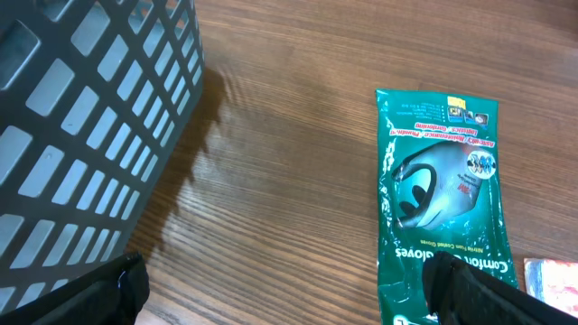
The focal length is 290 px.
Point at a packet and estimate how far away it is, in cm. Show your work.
Pixel: (438, 186)
Edge pixels: (381, 207), (501, 204)
Apparent size = √((501 - 381)² + (207 - 204)²) = 120 px
Real size ≈ 12.4 cm
Distance from the camera = focal length · real size / apparent size = 290 · 12.4 / 120 = 30.0 cm
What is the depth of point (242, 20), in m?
0.40
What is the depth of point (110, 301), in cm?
7.8
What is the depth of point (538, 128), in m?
0.34
